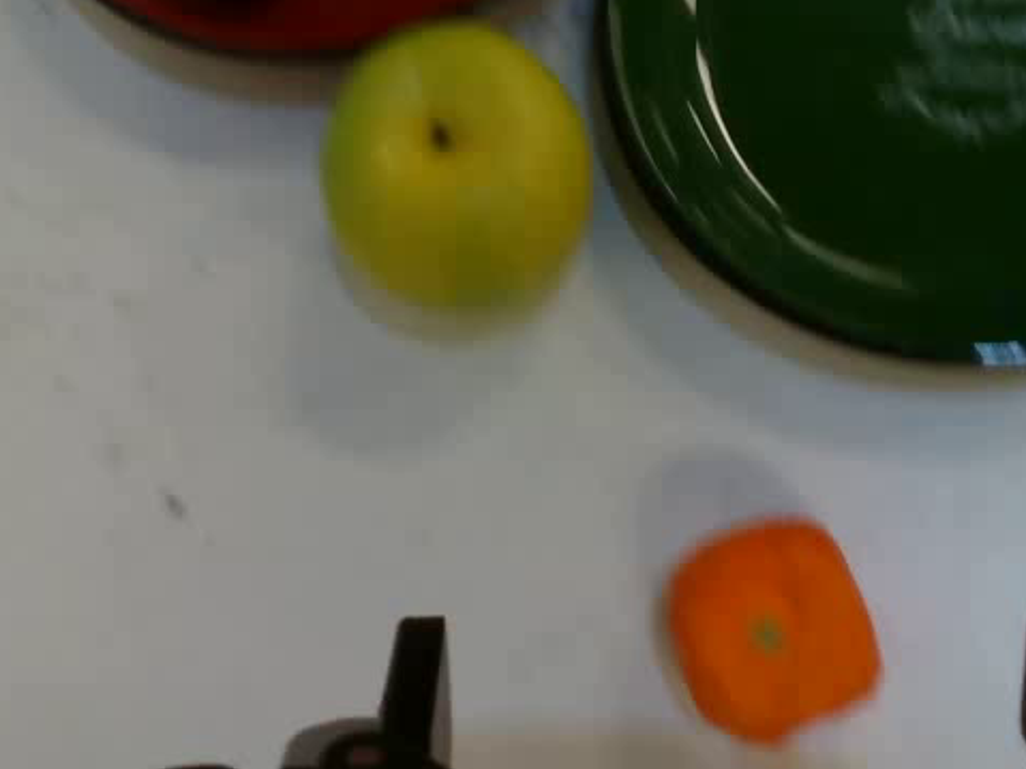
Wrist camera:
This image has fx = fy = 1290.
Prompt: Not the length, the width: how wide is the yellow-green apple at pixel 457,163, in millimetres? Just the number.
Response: 79

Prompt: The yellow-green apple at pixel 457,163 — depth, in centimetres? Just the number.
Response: 36.9

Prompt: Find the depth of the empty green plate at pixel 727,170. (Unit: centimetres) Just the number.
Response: 40.8

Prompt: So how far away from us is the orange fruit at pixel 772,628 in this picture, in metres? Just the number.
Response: 0.371

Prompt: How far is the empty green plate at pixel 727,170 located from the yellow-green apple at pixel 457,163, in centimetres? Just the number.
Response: 9.3

